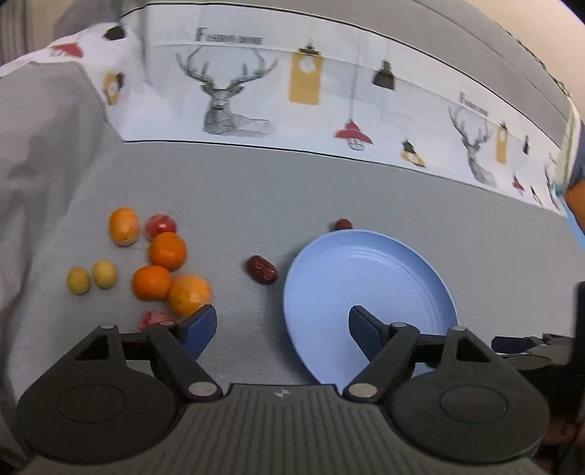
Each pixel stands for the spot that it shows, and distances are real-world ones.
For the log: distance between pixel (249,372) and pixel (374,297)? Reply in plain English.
roughly 15.2 centimetres

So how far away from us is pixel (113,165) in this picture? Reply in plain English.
Approximately 31.9 centimetres.

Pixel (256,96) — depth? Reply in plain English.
Pixel (256,96) sits about 42.2 centimetres away.

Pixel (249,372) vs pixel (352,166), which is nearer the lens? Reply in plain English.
The closer one is pixel (249,372).

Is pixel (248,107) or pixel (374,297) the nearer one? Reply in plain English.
Pixel (374,297) is the nearer one.

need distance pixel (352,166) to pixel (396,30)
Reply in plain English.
I'd say 32.8 centimetres.

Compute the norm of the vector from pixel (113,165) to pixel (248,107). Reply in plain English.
I get 24.3 centimetres.

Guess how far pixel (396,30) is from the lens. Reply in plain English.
38.9 centimetres or so.

